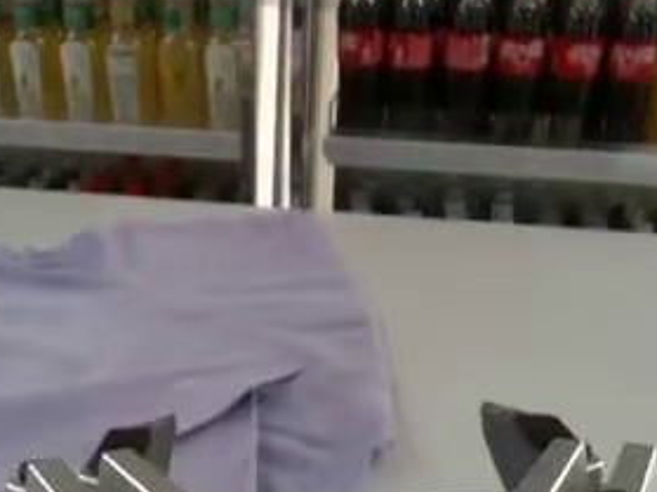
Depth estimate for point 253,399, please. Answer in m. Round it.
0.33 metres.

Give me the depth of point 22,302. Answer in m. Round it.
0.42 metres.

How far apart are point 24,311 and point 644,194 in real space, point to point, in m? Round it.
1.06 metres.

